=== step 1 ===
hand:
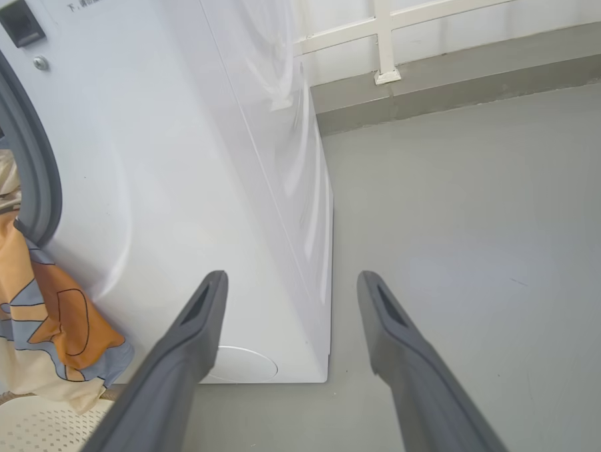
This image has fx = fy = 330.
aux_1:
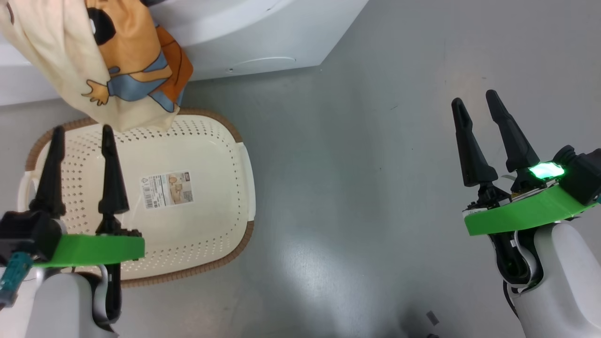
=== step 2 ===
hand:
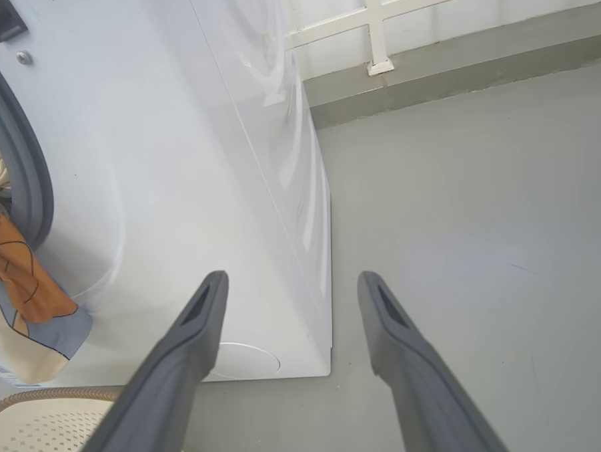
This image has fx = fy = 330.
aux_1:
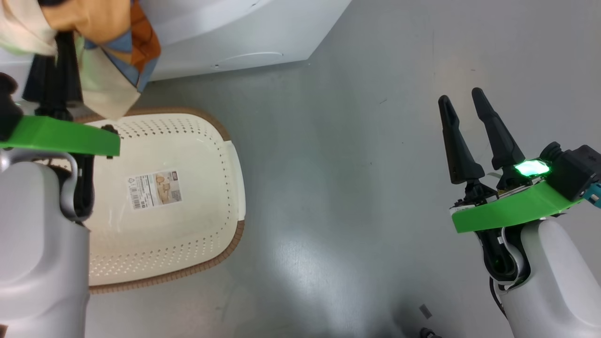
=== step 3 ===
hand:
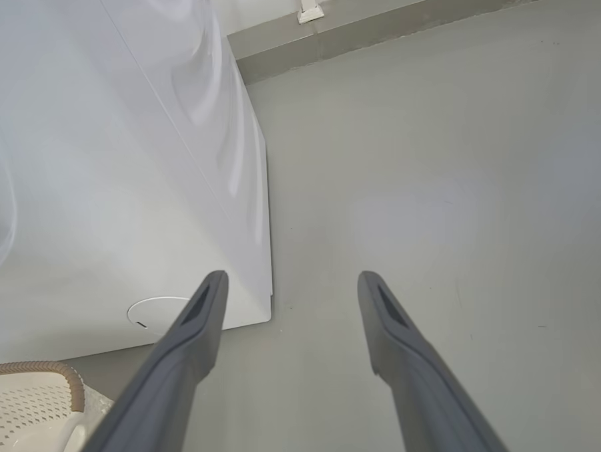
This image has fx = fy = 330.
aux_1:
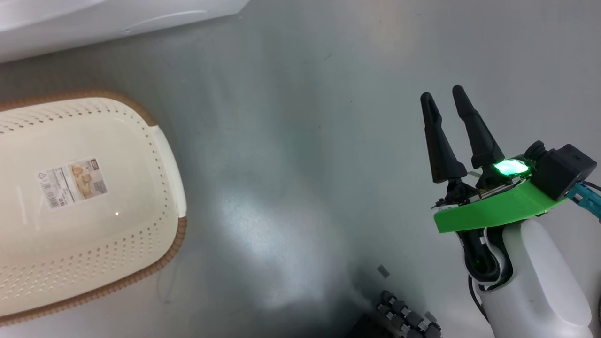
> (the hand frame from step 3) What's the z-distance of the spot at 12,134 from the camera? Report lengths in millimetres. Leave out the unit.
183
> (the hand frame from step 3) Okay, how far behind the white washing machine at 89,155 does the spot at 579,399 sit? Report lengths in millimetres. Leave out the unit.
94
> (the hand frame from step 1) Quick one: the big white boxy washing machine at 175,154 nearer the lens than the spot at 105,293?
yes
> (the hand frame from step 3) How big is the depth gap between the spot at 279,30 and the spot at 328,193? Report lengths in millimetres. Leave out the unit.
294
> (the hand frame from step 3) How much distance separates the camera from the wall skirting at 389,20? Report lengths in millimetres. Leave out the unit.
777
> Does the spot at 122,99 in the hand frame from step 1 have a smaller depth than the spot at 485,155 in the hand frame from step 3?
yes
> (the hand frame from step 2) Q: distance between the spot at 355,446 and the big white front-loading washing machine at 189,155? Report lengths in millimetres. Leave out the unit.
349
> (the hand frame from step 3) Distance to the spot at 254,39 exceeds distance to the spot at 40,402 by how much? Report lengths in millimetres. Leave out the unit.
494
